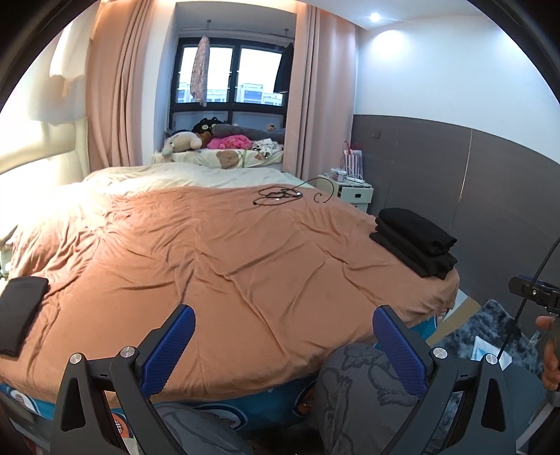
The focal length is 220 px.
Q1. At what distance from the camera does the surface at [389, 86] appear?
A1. Depth: 147.0 centimeters.

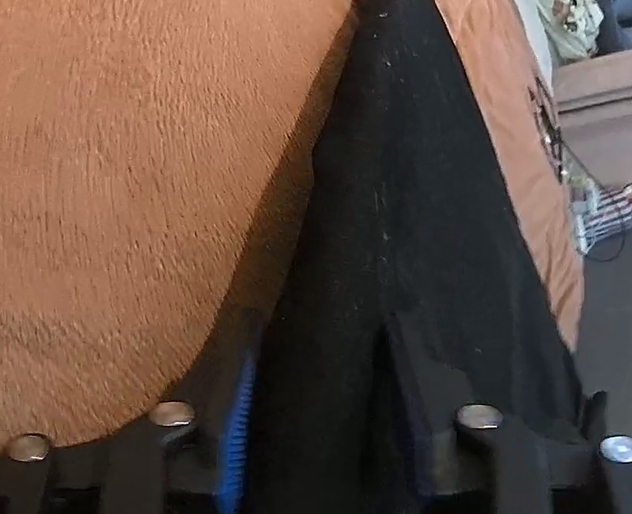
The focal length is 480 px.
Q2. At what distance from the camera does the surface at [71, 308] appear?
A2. Depth: 8.6 centimeters.

